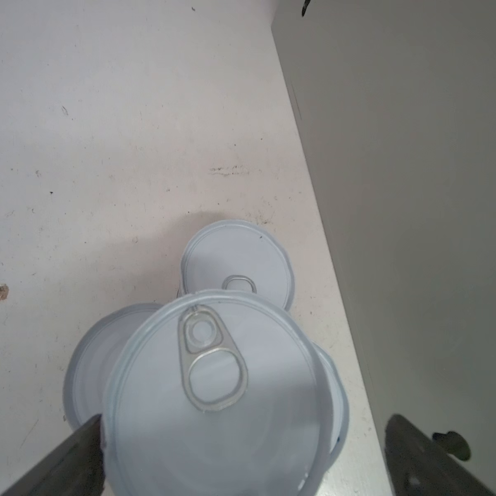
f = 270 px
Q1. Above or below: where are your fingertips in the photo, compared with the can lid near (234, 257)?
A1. below

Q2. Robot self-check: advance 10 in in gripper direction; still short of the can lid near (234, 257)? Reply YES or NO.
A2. NO

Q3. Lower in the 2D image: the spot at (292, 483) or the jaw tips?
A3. the spot at (292, 483)

